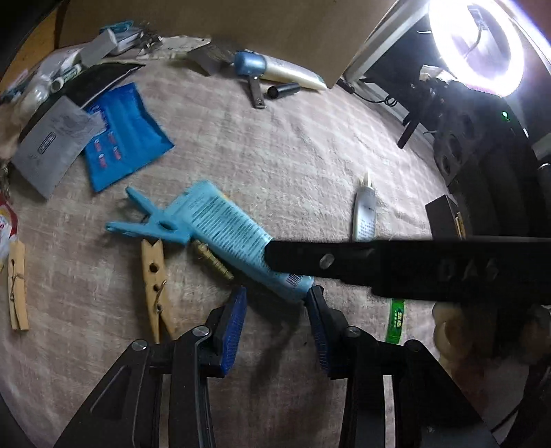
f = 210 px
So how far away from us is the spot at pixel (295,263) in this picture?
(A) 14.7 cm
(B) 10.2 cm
(B)
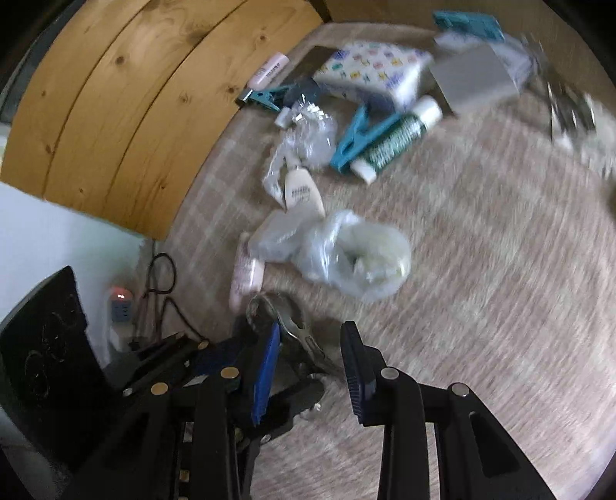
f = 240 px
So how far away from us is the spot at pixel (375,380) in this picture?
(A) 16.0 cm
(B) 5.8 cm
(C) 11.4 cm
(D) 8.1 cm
(D)
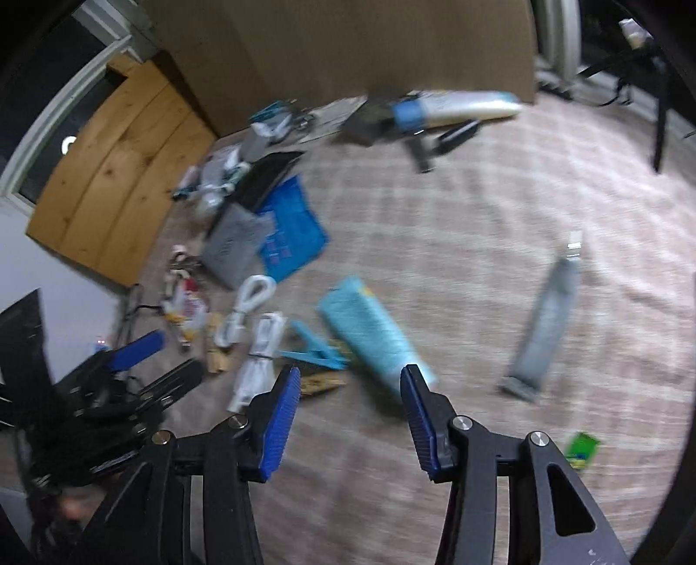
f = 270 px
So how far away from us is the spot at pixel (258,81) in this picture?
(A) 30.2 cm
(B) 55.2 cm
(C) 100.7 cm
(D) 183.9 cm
(A)
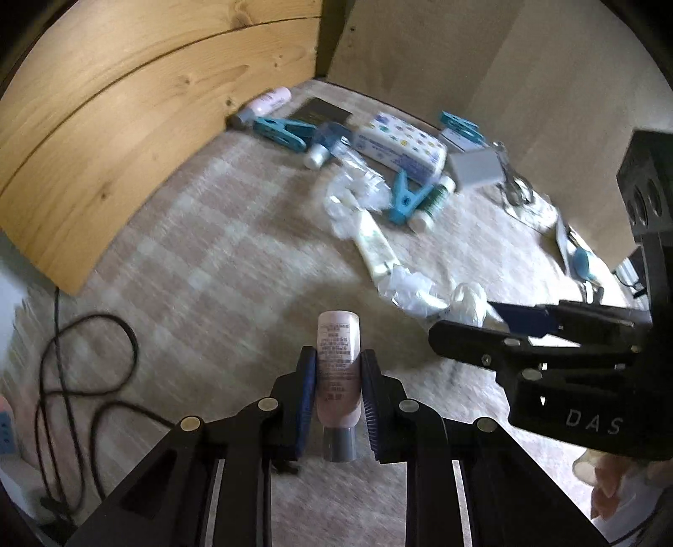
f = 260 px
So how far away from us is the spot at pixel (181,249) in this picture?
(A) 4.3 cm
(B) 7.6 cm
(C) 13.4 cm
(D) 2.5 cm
(C)
